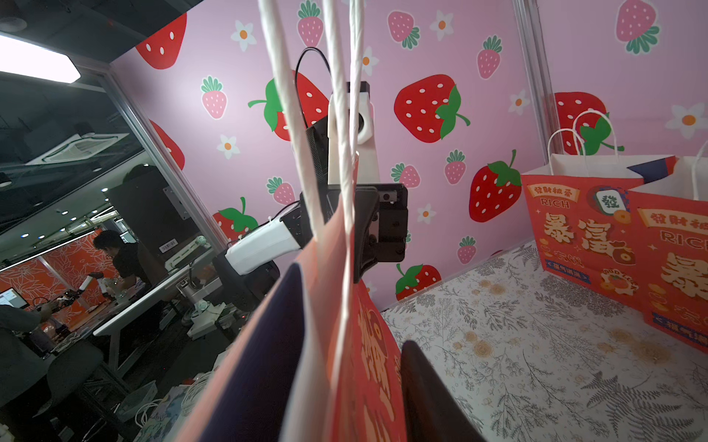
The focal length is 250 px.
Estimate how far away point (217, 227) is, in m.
0.770
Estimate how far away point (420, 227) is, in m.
0.807
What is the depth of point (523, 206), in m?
0.806
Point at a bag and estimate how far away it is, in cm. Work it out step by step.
Position in the image: (576, 190)
Edges: (570, 280), (605, 155)
Span in pixels = √((605 − 570)² + (280 − 155)²) = 130 px
True span ≈ 27.8 cm
Depth = focal length × true span / span in pixels = 250 × 27.8 / 130 = 53.5 cm
